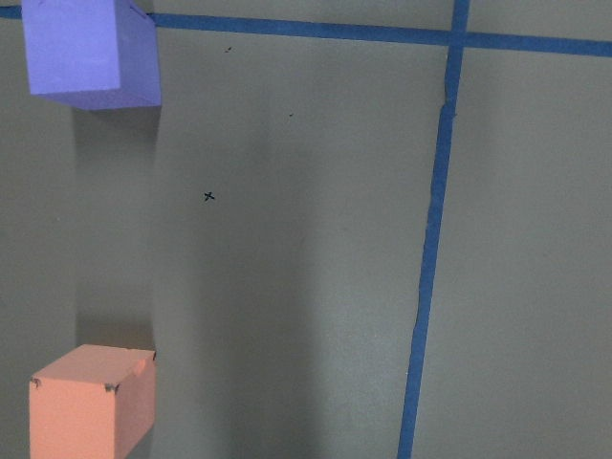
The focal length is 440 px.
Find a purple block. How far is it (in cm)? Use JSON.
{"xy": [90, 48], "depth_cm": 26.5}
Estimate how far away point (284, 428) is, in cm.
34.1
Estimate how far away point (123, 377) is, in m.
0.298
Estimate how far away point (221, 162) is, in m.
0.325
